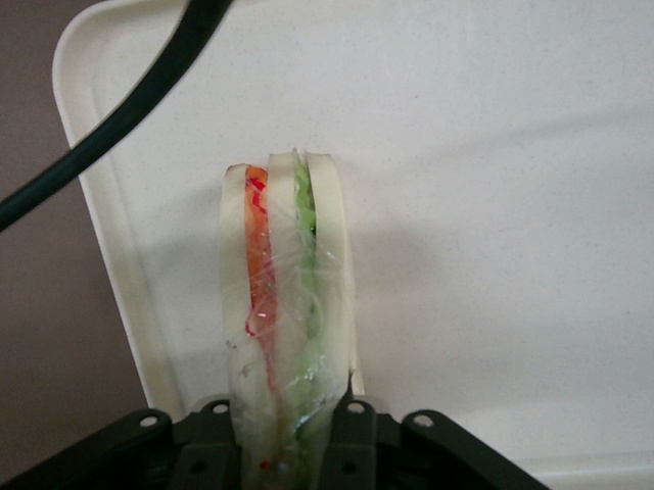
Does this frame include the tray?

yep

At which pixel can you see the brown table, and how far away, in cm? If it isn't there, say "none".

(42, 337), 21.8 centimeters

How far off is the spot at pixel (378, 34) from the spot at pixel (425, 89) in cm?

3.0 centimeters

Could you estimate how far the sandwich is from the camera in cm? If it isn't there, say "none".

12.3 centimeters

